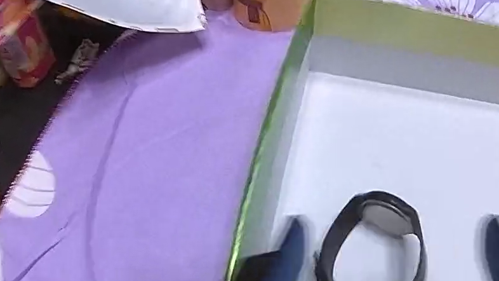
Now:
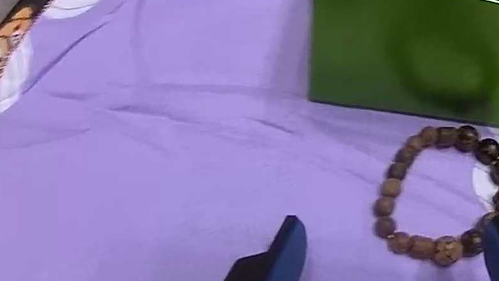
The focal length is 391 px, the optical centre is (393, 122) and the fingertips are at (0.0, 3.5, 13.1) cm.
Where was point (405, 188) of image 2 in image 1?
out of view
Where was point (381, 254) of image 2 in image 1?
out of view
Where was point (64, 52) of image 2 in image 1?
[30, 265]
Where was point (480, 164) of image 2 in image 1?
out of view
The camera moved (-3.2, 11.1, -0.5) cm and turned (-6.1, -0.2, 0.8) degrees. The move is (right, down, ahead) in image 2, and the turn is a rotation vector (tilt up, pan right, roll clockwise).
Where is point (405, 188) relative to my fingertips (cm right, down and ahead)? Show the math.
In image 1: out of view, so can't triangulate
Estimated depth: about 16.1 cm
Right of the camera = (x - centre x) * depth / focal length = (405 - 393) * 16.1 / 391 = 0.5 cm
Down from the camera = (y - centre y) * depth / focal length = (188 - 122) * 16.1 / 391 = 2.7 cm
Offset = (right, down, depth) - fingertips = (0.5, 2.7, 16.1) - (0.0, 3.5, 13.1) = (0.5, -0.8, 3.0) cm
Would the fingertips close on that exact spot? no
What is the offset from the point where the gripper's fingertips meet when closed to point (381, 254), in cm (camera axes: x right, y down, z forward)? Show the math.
In image 1: out of view, so can't triangulate
Estimated depth: about 14.4 cm
Right of the camera: about -0.5 cm
Down from the camera: about 5.1 cm
Offset = (right, down, depth) - fingertips = (-0.5, 5.1, 14.4) - (0.0, 3.5, 13.1) = (-0.5, 1.6, 1.3) cm
Would the fingertips close on that exact spot? no
